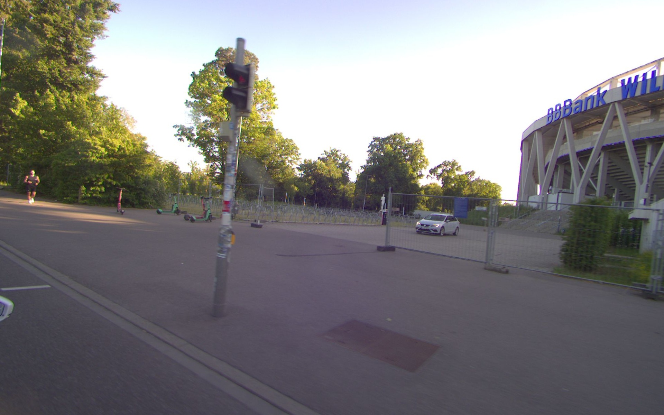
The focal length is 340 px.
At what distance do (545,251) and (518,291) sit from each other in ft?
40.7

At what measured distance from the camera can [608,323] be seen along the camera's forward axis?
562cm

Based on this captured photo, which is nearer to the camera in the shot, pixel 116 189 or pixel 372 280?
pixel 372 280

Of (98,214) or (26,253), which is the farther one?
(98,214)

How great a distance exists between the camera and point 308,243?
12493mm

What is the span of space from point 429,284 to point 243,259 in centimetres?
447

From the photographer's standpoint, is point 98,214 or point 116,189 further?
point 116,189

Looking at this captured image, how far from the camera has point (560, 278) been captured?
9.62m

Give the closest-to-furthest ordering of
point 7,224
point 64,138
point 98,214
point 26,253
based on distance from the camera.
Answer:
1. point 26,253
2. point 7,224
3. point 98,214
4. point 64,138

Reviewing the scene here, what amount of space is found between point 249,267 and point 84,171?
17.9m

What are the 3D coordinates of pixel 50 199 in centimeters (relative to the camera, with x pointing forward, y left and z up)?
(2184, 1813, 109)

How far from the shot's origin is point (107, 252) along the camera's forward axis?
7.96 m

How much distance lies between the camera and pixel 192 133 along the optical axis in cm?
4688

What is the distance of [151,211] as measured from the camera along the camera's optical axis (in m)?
20.8

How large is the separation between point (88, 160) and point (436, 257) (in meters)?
19.8

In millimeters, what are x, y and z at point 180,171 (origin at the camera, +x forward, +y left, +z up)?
(44243, 19893, 5720)

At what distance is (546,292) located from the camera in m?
7.72

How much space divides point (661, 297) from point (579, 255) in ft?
10.4

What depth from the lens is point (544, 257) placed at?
15.0 meters

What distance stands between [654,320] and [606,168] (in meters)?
73.6

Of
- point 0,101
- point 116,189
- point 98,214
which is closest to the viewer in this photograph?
point 98,214

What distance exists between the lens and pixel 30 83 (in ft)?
106

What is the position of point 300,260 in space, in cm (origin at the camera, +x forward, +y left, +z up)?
(901, 88, -111)
